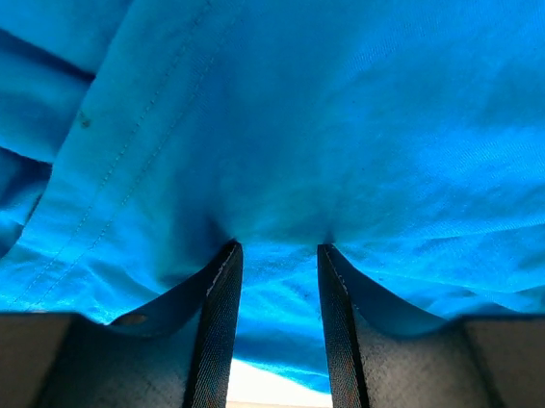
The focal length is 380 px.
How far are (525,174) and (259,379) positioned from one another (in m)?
0.20

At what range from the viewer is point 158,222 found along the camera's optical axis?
0.13 m

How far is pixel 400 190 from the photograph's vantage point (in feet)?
0.41

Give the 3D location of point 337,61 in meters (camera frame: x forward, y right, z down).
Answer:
(0.096, 0.017, -0.037)

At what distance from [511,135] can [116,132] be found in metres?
0.12

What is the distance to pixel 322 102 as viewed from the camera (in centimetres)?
10.4

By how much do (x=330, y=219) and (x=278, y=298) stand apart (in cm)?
5.4

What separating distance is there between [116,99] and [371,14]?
6.8cm

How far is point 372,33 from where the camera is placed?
0.301 ft

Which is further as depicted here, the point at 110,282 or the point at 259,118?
the point at 110,282

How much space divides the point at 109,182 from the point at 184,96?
40 mm

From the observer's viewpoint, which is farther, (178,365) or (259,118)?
(259,118)

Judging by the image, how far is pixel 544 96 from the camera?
0.10 m

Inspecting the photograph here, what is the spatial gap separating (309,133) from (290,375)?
0.17 meters

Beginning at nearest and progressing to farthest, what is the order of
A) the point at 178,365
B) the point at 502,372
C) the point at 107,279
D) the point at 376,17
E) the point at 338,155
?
the point at 502,372, the point at 178,365, the point at 376,17, the point at 338,155, the point at 107,279

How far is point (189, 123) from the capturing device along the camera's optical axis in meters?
0.11

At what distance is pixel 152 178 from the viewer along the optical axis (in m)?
0.12

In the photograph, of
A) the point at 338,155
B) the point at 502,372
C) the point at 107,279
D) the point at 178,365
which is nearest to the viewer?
the point at 502,372

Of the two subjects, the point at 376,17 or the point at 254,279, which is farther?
the point at 254,279

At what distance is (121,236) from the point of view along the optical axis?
135 millimetres

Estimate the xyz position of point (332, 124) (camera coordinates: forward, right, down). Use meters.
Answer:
(0.110, 0.018, -0.023)

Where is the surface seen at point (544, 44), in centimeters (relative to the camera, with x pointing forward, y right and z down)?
(9.4, 7.0, -4.1)

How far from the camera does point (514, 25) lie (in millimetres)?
91
